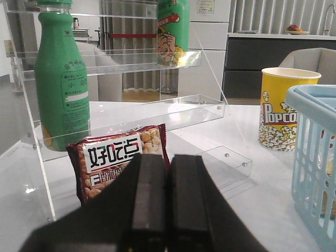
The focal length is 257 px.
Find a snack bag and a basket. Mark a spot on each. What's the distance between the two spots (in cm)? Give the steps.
Snack bag: at (117, 157), depth ≈ 34.0 cm
Basket: at (315, 157), depth ≈ 33.5 cm
Difference in the image plane ≈ 25.6 cm
Depth difference = 34.0 - 33.5 = 0.5 cm
Distance = √(difference in the image plane² + depth difference²) = √(25.6² + 0.5²) = 25.6 cm
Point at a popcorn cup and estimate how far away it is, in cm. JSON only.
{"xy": [284, 112], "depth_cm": 55.5}
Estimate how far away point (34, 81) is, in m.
0.351
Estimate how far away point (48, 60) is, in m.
0.319
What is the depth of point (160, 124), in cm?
39.2
